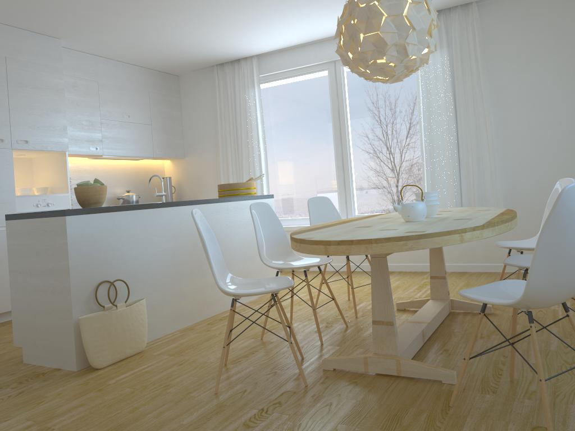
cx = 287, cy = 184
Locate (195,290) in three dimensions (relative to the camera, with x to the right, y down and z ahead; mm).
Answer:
(-719, 828, 3871)

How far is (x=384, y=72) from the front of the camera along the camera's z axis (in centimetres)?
301

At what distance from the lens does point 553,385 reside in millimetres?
2204

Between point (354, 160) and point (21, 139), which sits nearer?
point (21, 139)

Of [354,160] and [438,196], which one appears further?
[354,160]

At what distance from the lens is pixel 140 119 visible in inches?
245

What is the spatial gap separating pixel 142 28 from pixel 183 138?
7.09 feet

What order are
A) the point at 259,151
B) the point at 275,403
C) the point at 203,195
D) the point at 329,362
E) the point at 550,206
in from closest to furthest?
the point at 275,403
the point at 329,362
the point at 550,206
the point at 259,151
the point at 203,195

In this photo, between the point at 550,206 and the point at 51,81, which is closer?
the point at 550,206

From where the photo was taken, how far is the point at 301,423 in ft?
6.65

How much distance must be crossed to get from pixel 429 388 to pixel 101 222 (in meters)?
2.14

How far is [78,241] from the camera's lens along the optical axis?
299 cm

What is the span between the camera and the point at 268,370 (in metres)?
2.68

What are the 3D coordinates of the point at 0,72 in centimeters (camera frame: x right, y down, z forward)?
(-260, -101, 450)

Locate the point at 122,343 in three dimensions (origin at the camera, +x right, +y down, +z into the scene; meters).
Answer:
(-1.01, 0.97, 3.03)

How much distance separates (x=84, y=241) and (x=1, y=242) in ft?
6.18

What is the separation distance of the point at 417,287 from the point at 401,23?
2.56m

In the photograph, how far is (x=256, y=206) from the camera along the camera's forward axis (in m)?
3.46

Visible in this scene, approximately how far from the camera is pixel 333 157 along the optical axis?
19.4ft

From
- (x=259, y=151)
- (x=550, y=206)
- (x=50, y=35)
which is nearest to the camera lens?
(x=550, y=206)

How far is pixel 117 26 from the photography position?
4.84 meters

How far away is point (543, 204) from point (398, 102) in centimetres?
180

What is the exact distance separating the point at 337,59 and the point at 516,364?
4098 millimetres
